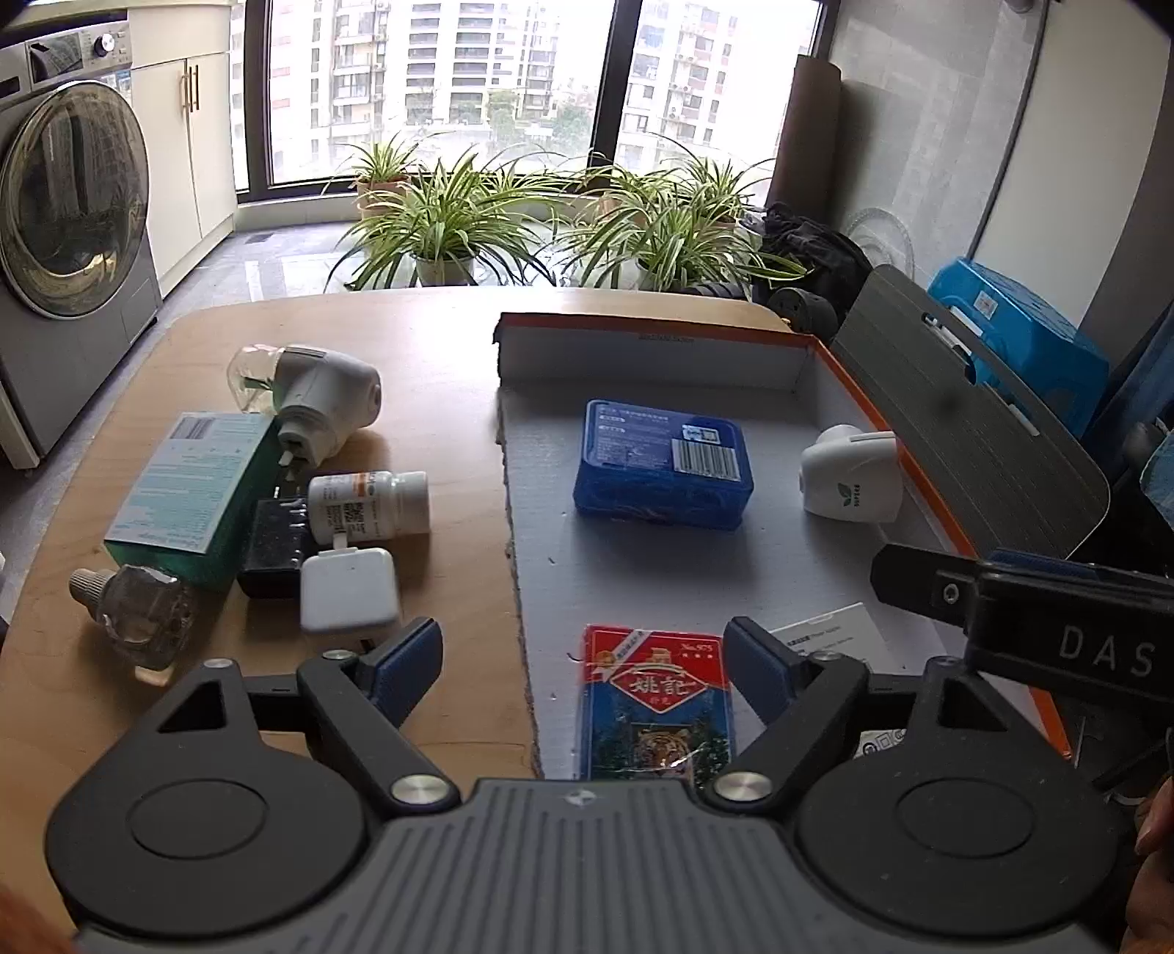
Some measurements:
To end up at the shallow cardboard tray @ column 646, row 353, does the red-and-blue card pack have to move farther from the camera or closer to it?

farther

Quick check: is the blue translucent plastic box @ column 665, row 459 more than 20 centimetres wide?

no

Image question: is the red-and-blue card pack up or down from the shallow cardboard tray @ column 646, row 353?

down

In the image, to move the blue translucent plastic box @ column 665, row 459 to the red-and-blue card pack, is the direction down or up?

down

